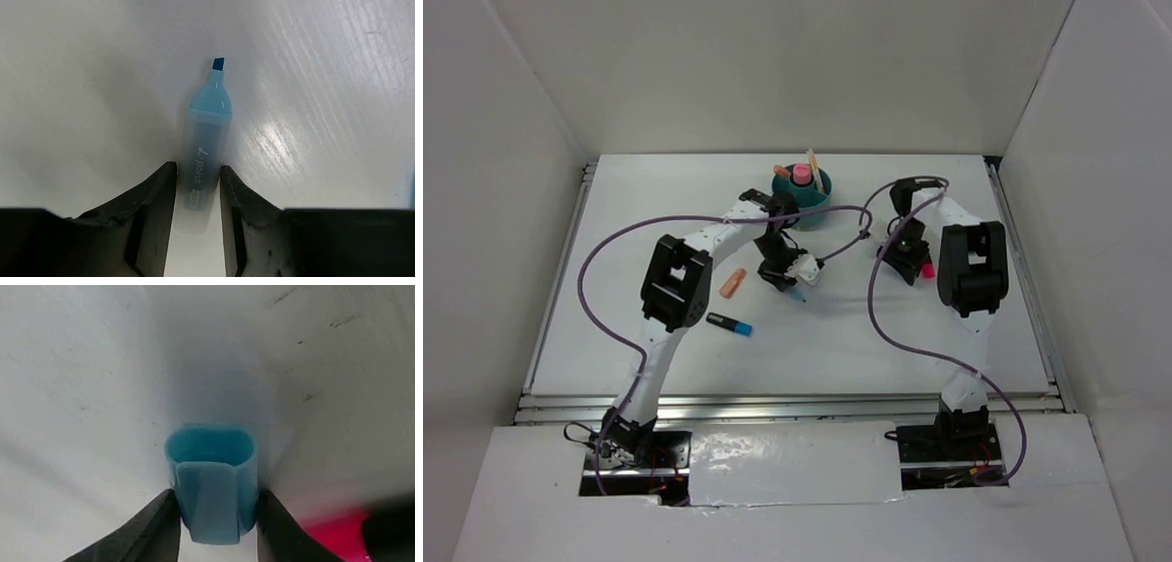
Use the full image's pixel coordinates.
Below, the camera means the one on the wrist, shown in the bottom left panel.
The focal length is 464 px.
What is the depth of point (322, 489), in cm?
13.7
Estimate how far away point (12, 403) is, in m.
0.120
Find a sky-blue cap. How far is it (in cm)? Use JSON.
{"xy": [213, 476], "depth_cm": 11.8}
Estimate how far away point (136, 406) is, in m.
0.116
